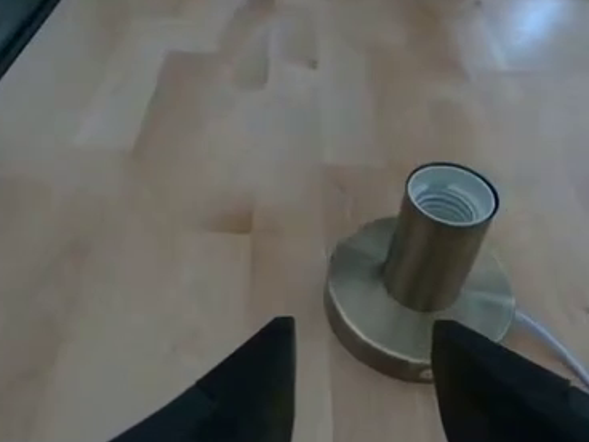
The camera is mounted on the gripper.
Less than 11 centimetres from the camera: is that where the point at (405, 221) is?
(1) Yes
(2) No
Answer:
2
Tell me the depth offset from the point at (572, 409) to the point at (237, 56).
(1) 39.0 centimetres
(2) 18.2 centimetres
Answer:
1
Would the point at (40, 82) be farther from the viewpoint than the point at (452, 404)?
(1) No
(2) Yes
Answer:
2
